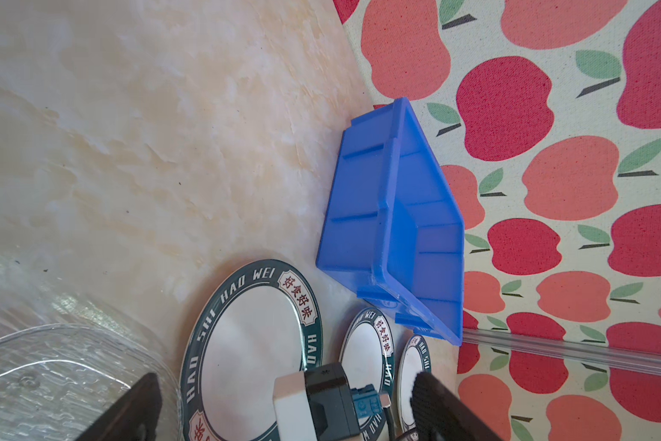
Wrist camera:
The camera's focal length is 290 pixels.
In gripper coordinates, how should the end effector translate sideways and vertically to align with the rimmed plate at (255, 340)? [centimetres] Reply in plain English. Go 3.0cm to the left and 13.6cm down.
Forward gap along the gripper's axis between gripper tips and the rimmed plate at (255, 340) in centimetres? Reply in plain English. The rimmed plate at (255, 340) is 14.2cm ahead.
